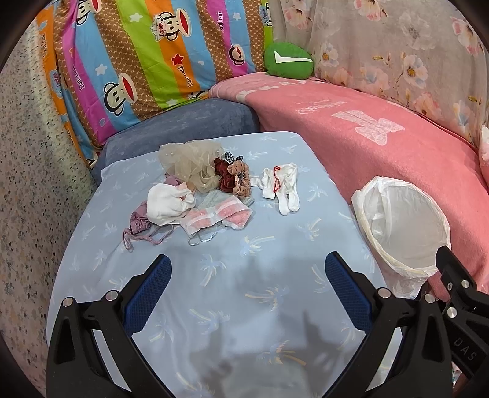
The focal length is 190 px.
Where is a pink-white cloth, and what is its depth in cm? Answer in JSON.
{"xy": [231, 212], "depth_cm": 30.7}
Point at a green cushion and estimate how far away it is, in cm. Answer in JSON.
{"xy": [279, 65], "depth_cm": 102.8}
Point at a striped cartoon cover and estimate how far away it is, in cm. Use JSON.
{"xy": [134, 60], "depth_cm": 59.9}
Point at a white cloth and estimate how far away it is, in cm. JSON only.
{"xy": [165, 206], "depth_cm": 30.6}
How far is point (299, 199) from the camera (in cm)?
34.2
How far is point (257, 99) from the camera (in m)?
0.75
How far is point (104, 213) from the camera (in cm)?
37.6
